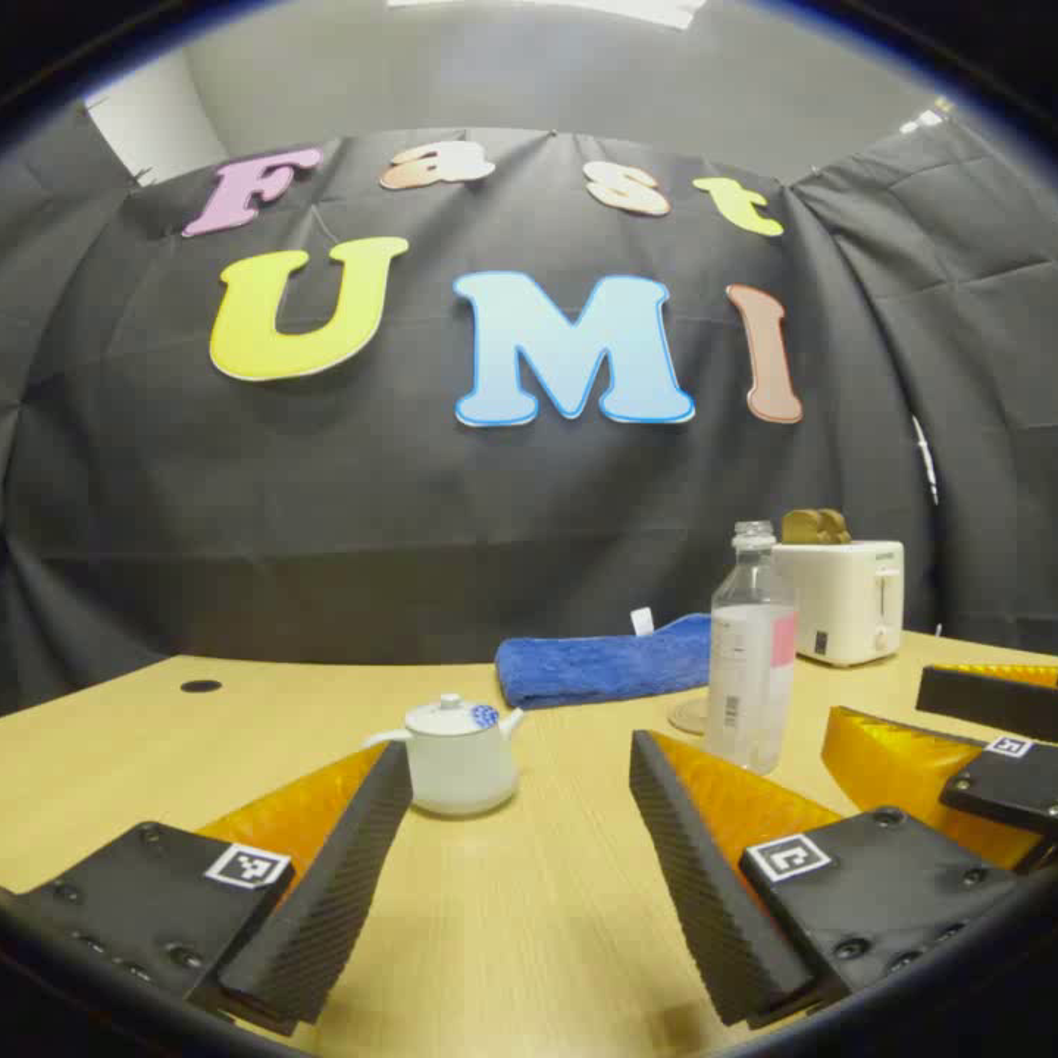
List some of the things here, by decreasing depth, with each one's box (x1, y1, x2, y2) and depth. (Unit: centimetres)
- brown letter I: [726, 284, 802, 423], 70.4 cm
- blue letter M: [454, 272, 695, 426], 68.8 cm
- yellow letter U: [210, 237, 409, 382], 62.6 cm
- blue towel: [495, 613, 710, 710], 50.0 cm
- white toaster: [773, 541, 905, 666], 44.7 cm
- clear plastic bottle: [704, 522, 796, 774], 27.3 cm
- white teapot: [363, 694, 523, 816], 26.4 cm

